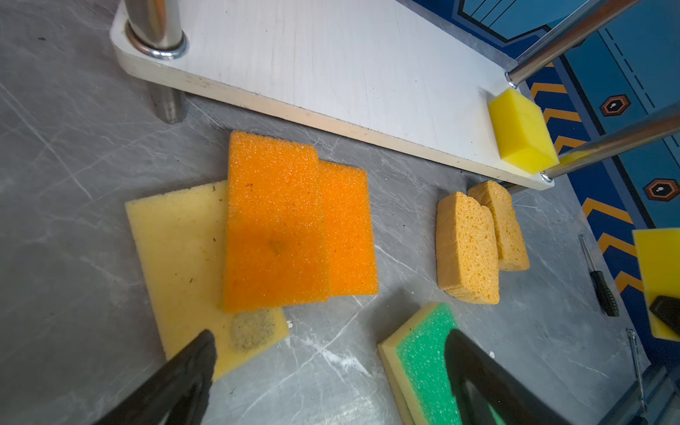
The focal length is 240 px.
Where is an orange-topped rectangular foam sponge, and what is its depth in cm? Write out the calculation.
Pixel: (277, 259)
Opposite edges: (276, 139), (276, 306)
Size in the image = 306 - 139 = 167 px
Actual size: about 11.3 cm
Distance = focal length * actual size / size in the image = 240 * 11.3 / 167 = 16.2 cm
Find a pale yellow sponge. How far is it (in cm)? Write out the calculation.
Pixel: (520, 129)
Opposite edges: (506, 90), (534, 173)
Size in the image = sqrt((534 - 506)^2 + (173 - 90)^2) = 88 px
Actual size: about 10.8 cm
Distance = focal length * actual size / size in the image = 240 * 10.8 / 88 = 29.5 cm
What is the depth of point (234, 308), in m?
0.138
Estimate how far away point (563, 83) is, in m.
0.628
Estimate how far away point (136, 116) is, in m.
0.184
